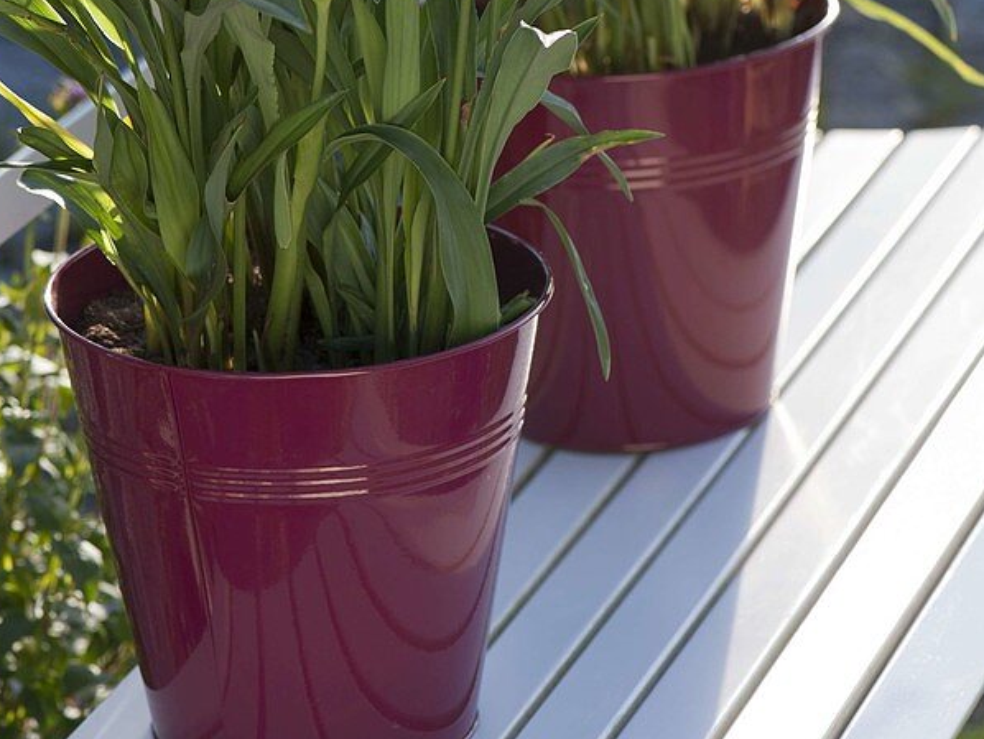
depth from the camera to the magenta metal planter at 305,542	1.39 meters
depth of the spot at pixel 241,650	1.41 meters
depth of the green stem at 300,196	1.37 meters
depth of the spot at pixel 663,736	1.47 meters
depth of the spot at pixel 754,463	1.69 meters
